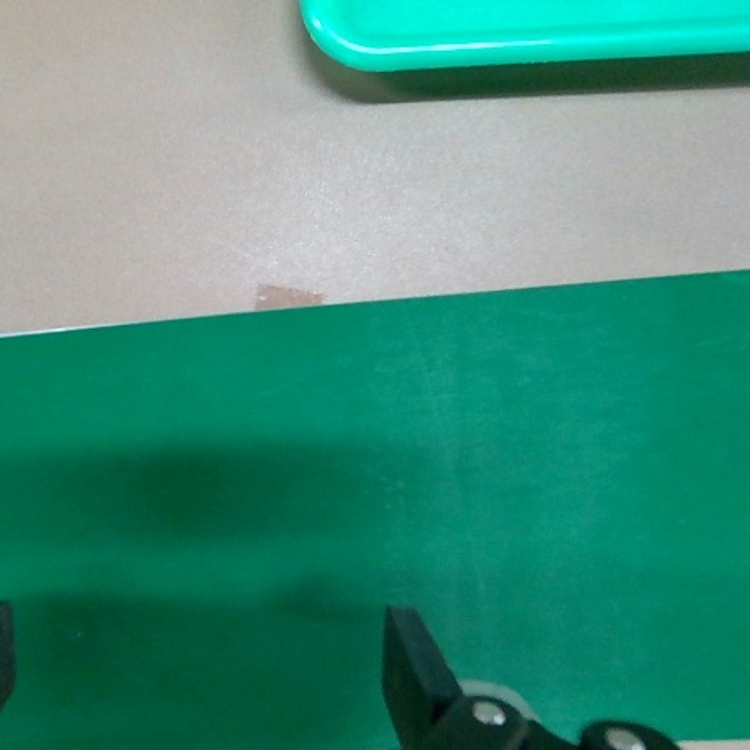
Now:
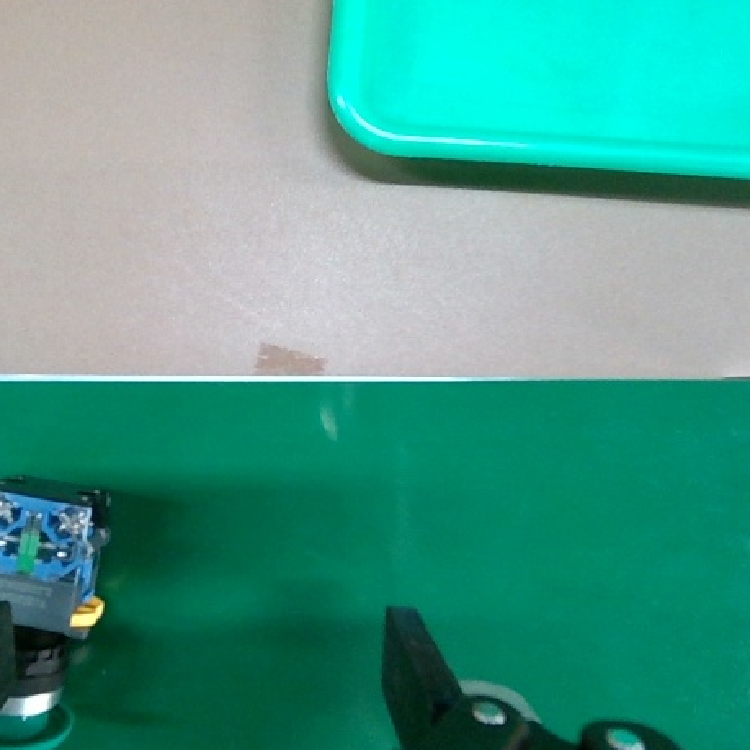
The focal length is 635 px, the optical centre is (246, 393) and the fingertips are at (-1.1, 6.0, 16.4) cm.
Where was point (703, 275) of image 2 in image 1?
[725, 164]
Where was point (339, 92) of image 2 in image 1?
[312, 11]
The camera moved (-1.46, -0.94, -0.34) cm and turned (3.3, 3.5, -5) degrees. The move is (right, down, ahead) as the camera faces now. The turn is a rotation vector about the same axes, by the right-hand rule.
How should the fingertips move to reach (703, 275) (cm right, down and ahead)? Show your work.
Match in image 1: (725, 164)
Lens distortion: small
With the camera's turn undone = (725, 164) rotated by (-3.3, -3.5, 5) degrees = (675, 251)
Parallax in x = 675 - 703 = -28 px
Pixels from centre = 675 - 246 = 429 px
Depth = (focal length * move right - pixels from centre * move ahead) / parallax = (635 * (-1.46) - 429 * (-0.34)) / (-28) = (-927.1 - (-145.86)) / (-28) = -781.24 / (-28) = 27.9 cm
Right of the camera ≈ 20.4 cm
Down from the camera ≈ -5.3 cm
From the fingertips = (right, down, depth) - fingertips = (20.4, -5.3, 27.9) - (-1.1, 6.0, 16.4) = (21.5, -11.3, 11.5) cm
Between the fingers? no
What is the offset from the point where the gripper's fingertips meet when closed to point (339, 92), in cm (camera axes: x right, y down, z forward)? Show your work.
Match in image 1: (312, 11)
Lens distortion: small
With the camera's turn undone = (312, 11) rotated by (-3.3, -3.5, 5) degrees = (302, 66)
Parallax in x = 302 - 339 = -37 px
Pixels from centre = 302 - 246 = 56 px
Depth = (focal length * move right - pixels from centre * move ahead) / parallax = (635 * (-1.46) - 56 * (-0.34)) / (-37) = (-927.1 - (-19.04)) / (-37) = -908.06 / (-37) = 24.5 cm
Right of the camera = (x - centre x) * depth / focal length = (339 - 246) * 24.5 / 635 = 3.6 cm
Down from the camera = (y - centre y) * depth / focal length = (92 - 393) * 24.5 / 635 = -11.6 cm
From the fingertips = (right, down, depth) - fingertips = (3.6, -11.6, 24.5) - (-1.1, 6.0, 16.4) = (4.7, -17.6, 8.1) cm
Between the fingers? no
